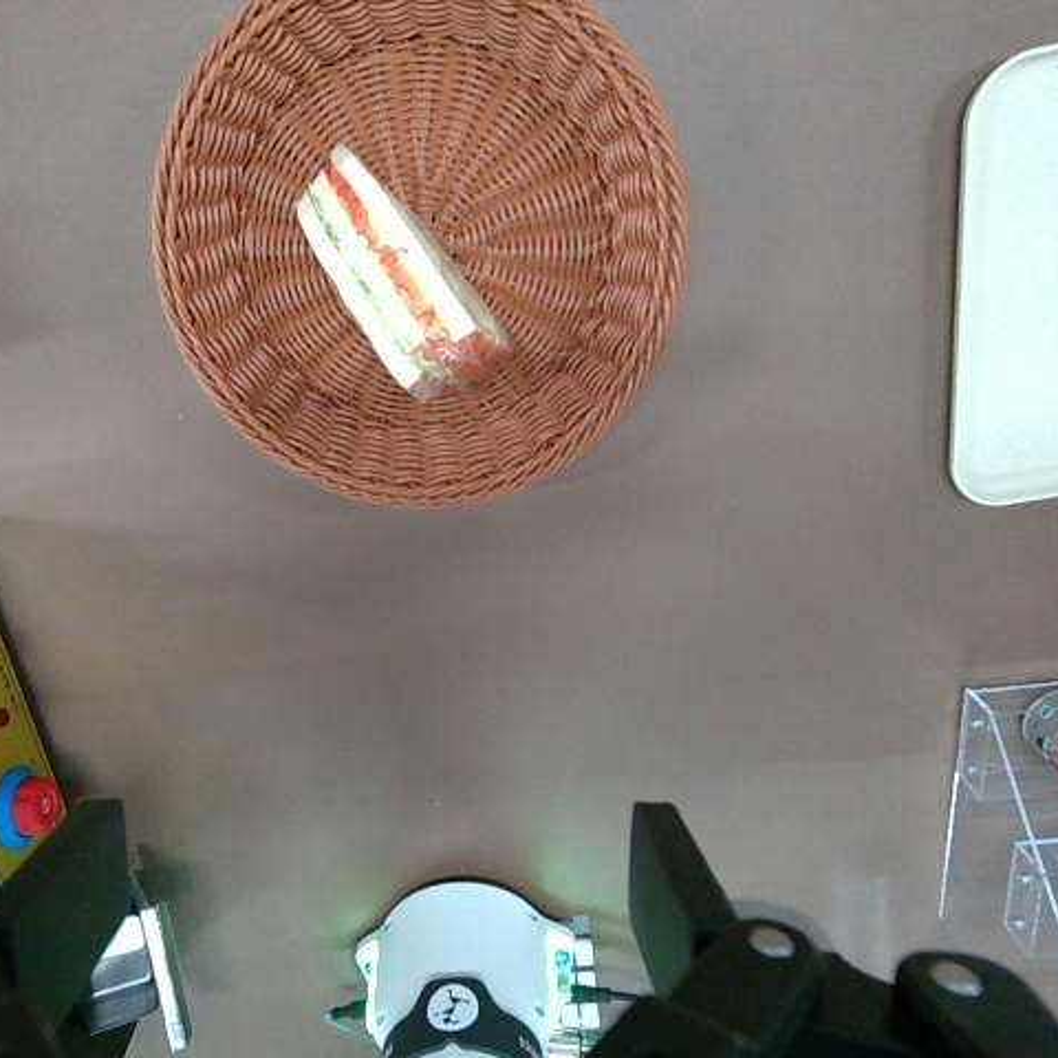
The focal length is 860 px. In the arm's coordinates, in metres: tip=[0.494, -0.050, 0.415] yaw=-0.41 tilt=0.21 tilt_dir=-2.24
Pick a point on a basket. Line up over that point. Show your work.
Basket: pixel (503, 115)
Spot straight below the gripper: (459, 391)
Offset right in the image: about 0.025 m
Offset up in the image: about 0.155 m
Image right, in the arm's axes = (cos(yaw), sin(yaw)) = (cos(-0.41), sin(-0.41)) = (0.917, -0.399)
Image up, in the arm's axes = (-sin(yaw), cos(yaw)) = (0.399, 0.917)
Move = offset right * image right + offset up * image up = 0.025 * (0.917, -0.399) + 0.155 * (0.399, 0.917) = (0.085, 0.132) m
Target = tip + move = (0.494, -0.050) + (0.085, 0.132) = (0.579, 0.082) m
Length of the move = sqrt(0.085^2 + 0.132^2) = 0.157 m
Already lined up (within 0.02 m)? 0.157 >= 0.02, so no
